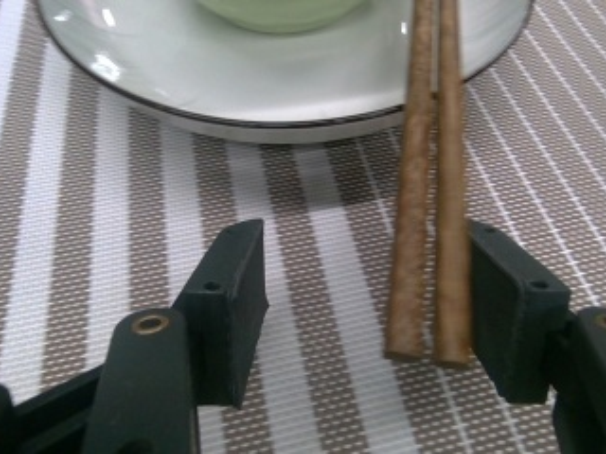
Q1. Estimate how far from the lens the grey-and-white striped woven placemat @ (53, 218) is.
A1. About 5.2 inches.

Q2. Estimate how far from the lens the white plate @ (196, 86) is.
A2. About 5.8 inches.

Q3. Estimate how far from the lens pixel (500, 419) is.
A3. About 4.0 inches.

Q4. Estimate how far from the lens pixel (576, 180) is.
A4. About 5.4 inches.

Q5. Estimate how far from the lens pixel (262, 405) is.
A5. About 4.1 inches.

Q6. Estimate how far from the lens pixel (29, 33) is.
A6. About 7.0 inches.

